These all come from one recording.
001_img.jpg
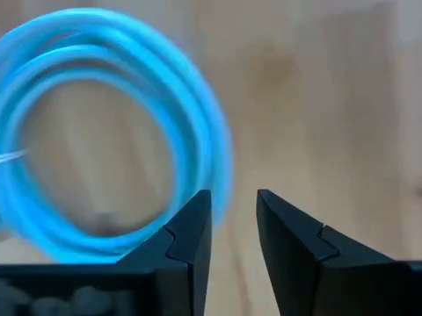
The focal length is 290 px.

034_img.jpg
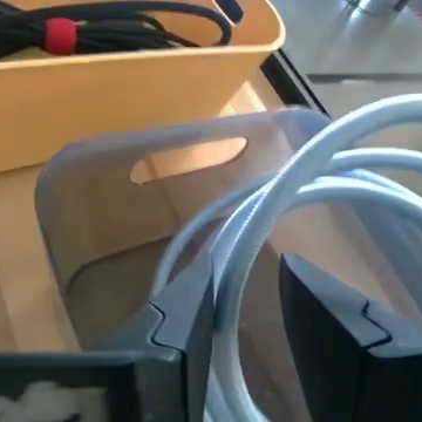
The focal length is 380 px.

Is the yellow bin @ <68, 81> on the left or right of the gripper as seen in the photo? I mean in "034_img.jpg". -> Left
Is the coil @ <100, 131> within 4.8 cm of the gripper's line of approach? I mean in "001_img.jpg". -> No
